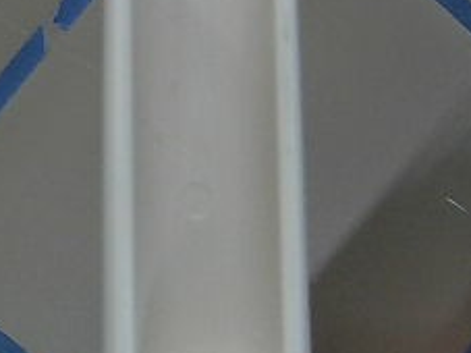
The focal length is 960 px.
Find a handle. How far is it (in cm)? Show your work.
Pixel: (206, 214)
Opposite edges: (107, 224), (302, 221)
Size in the image = sqrt((302 - 107)^2 + (224 - 221)^2) = 195 px
True size: about 3.1 cm
Distance = focal length * true size / size in the image = 960 * 3.1 / 195 = 15.3 cm
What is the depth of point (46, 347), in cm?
40.8
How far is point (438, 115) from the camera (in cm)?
41.7
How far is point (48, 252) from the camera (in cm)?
40.5
